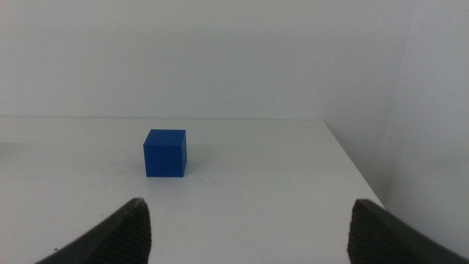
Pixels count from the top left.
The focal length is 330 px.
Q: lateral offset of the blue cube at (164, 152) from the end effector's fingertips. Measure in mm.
left by 102 mm
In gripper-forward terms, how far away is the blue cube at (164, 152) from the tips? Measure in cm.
approx. 30.8 cm
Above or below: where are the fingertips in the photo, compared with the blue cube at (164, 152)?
below
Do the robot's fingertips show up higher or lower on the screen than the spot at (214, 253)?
higher
